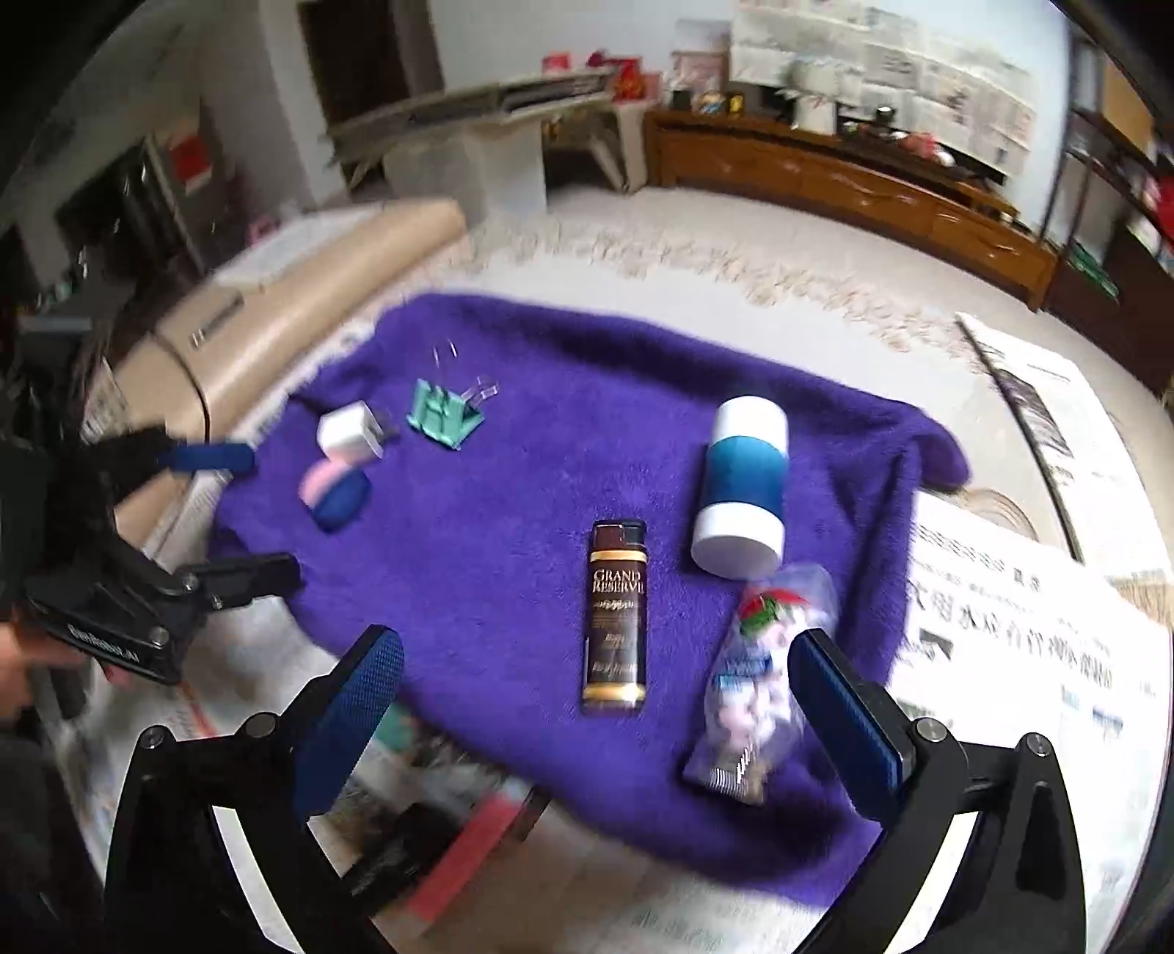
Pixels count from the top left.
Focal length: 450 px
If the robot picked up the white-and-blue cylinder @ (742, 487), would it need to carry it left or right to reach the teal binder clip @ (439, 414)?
left
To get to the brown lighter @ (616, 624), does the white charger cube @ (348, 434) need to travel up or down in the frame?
down
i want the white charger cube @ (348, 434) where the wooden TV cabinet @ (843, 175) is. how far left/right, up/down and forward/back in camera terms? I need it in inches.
right by 43.2, up by 48.4, forward by 39.2
